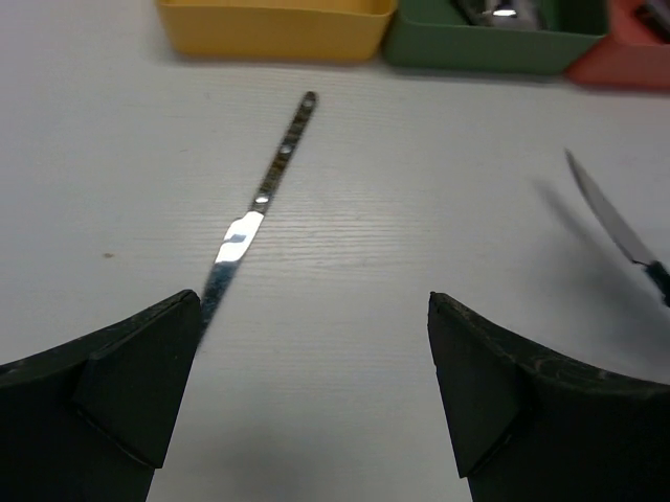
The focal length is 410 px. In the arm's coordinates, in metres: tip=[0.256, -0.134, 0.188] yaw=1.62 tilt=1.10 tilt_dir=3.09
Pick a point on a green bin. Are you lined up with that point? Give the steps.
Green bin: pixel (429, 36)
Going straight down, the gripper lands at: (278, 321)
Gap right in the picture ≈ 0.110 m
Gap up in the picture ≈ 0.224 m
Picture right, in the arm's axes = (cos(yaw), sin(yaw)) = (cos(1.62), sin(1.62)) = (-0.049, 0.999)
Picture up, in the arm's axes = (-sin(yaw), cos(yaw)) = (-0.999, -0.049)
Move = gap right × picture right + gap up × picture up = 0.110 × (-0.049, 0.999) + 0.224 × (-0.999, -0.049) = (-0.229, 0.099) m
New position = tip + move = (0.256, -0.134) + (-0.229, 0.099) = (0.027, -0.035) m
Length of the move = √((-0.229)² + 0.099²) = 0.249 m
Lined up (within 0.02 m)? 0.249 ≥ 0.02, so no
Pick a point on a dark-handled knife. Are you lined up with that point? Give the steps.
Dark-handled knife: pixel (622, 234)
Going straight down, the gripper lands at: (278, 321)
Gap right in the picture ≈ 0.306 m
Gap up in the picture ≈ 0.080 m
Picture right, in the arm's axes = (cos(yaw), sin(yaw)) = (cos(1.62), sin(1.62)) = (-0.049, 0.999)
Picture up, in the arm's axes = (-sin(yaw), cos(yaw)) = (-0.999, -0.049)
Move = gap right × picture right + gap up × picture up = 0.306 × (-0.049, 0.999) + 0.080 × (-0.999, -0.049) = (-0.095, 0.302) m
New position = tip + move = (0.256, -0.134) + (-0.095, 0.302) = (0.161, 0.168) m
Length of the move = √((-0.095)² + 0.302²) = 0.317 m
Lined up (within 0.02 m)? 0.317 ≥ 0.02, so no
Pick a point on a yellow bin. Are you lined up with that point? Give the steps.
Yellow bin: pixel (340, 30)
Going straight down, the gripper lands at: (278, 321)
Gap right in the picture ≈ 0.039 m
Gap up in the picture ≈ 0.225 m
Picture right, in the arm's axes = (cos(yaw), sin(yaw)) = (cos(1.62), sin(1.62)) = (-0.049, 0.999)
Picture up, in the arm's axes = (-sin(yaw), cos(yaw)) = (-0.999, -0.049)
Move = gap right × picture right + gap up × picture up = 0.039 × (-0.049, 0.999) + 0.225 × (-0.999, -0.049) = (-0.227, 0.028) m
New position = tip + move = (0.256, -0.134) + (-0.227, 0.028) = (0.029, -0.106) m
Length of the move = √((-0.227)² + 0.028²) = 0.229 m
Lined up (within 0.02 m)? 0.229 ≥ 0.02, so no
